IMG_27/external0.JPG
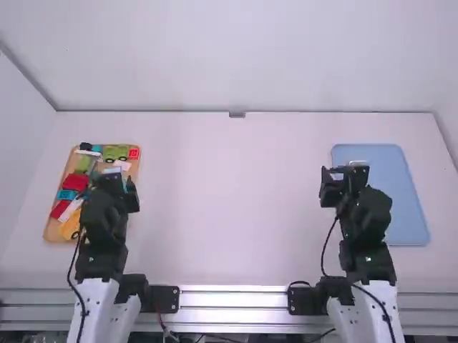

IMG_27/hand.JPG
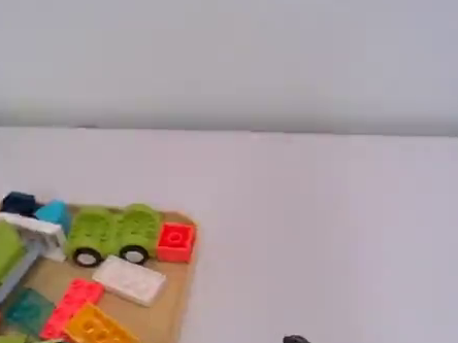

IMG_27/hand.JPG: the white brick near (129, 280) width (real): 33mm
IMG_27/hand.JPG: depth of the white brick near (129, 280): 378mm
